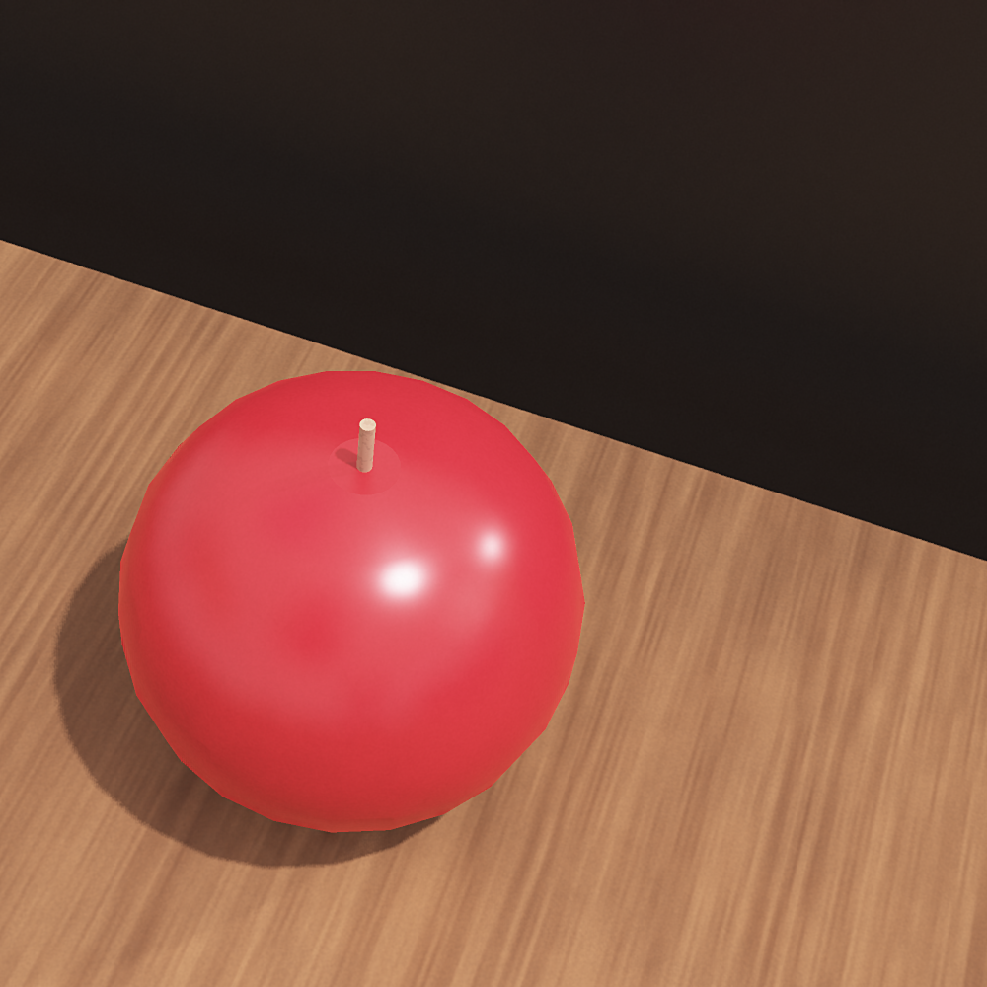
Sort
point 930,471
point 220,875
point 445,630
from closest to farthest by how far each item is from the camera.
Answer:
1. point 445,630
2. point 220,875
3. point 930,471

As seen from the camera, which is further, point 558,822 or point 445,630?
point 558,822

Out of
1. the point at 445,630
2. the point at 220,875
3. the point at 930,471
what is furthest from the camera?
the point at 930,471

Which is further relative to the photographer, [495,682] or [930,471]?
[930,471]

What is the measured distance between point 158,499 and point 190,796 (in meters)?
0.065

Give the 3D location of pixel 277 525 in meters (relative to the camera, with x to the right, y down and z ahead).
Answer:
(-0.034, 0.005, 0.257)

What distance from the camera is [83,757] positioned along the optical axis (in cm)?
30.9

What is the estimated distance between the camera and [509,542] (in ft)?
0.872

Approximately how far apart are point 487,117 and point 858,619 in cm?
13.6

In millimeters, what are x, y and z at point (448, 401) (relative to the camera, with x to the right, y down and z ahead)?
(-8, -16, 282)

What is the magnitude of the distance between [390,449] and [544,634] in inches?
1.54

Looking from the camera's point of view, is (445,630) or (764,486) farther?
(764,486)

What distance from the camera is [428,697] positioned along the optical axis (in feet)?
0.845

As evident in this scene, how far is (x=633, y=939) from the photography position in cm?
29.9

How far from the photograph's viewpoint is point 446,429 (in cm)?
27.3

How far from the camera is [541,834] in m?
0.310

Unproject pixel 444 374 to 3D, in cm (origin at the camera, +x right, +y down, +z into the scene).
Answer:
(-1.3, -3.1, 43.3)

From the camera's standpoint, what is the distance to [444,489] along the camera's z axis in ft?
0.867

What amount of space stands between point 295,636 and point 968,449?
0.203 meters

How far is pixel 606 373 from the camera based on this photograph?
413mm

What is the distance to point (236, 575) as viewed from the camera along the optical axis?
0.841 ft

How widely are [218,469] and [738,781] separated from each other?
0.123m

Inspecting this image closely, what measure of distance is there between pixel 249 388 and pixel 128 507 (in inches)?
1.64
